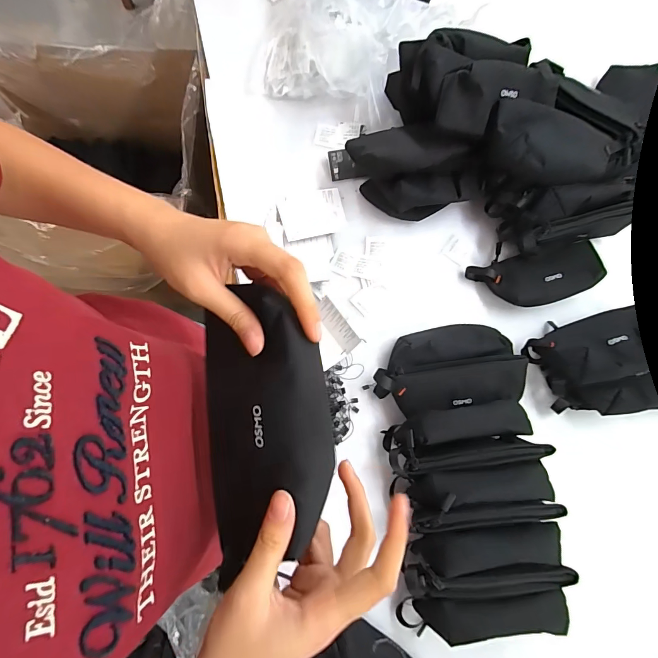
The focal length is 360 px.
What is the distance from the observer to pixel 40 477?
16.1 centimetres

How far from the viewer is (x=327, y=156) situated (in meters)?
0.641

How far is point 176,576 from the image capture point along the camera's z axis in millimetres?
240

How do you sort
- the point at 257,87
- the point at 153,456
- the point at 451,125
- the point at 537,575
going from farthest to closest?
the point at 257,87, the point at 451,125, the point at 537,575, the point at 153,456

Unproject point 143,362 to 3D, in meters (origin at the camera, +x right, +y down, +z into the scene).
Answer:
(-0.120, 0.022, 0.233)

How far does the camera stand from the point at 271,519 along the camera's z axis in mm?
213

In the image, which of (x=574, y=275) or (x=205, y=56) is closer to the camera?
(x=574, y=275)

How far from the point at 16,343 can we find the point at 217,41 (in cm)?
76.3

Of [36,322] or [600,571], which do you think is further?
[600,571]

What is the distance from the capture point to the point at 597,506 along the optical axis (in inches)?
25.35

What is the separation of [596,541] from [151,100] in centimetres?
135.6

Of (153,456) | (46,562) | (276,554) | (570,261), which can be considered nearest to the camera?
(46,562)

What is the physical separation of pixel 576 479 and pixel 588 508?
5.0cm

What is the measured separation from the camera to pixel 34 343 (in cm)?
16.8

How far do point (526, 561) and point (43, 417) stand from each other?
533 millimetres

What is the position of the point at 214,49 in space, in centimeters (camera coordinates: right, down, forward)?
(-21.4, -52.2, 67.6)

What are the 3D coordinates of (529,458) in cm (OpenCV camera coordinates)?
(26.4, 17.0, 47.7)

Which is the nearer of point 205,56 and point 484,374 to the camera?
point 484,374

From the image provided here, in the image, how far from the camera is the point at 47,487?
163 millimetres

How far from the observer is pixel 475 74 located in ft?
1.586

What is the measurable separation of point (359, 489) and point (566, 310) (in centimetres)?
53.0

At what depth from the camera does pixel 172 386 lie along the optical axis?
0.265 m

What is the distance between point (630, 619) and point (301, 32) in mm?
1127
